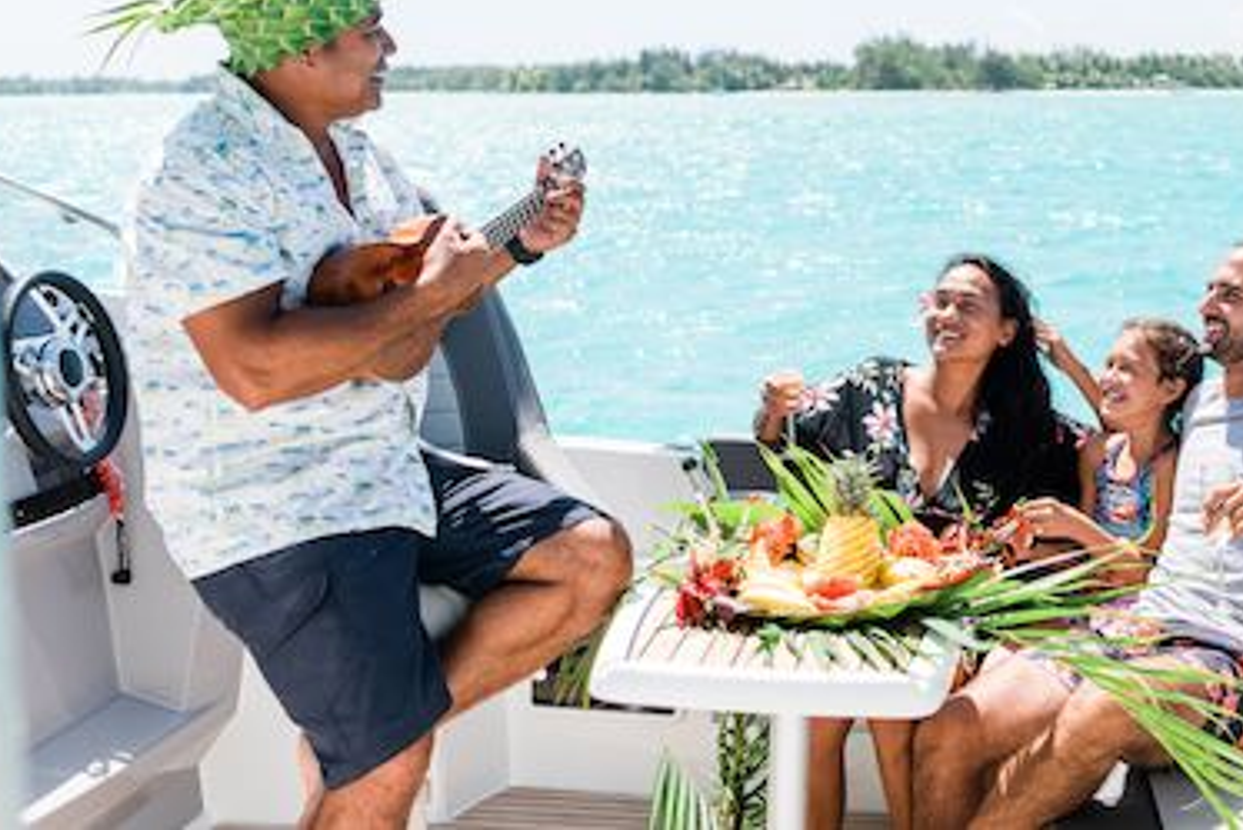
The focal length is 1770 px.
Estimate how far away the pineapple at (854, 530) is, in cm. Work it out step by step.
Opposite edges: (860, 458), (839, 583)
Actual size ≈ 15.3 cm
Size in pixels = sqrt((860 - 839)^2 + (583 - 458)^2) = 127 px
Distance from the camera = focal length * actual size / size in pixels = 1770 * 15.3 / 127 = 213.2 cm
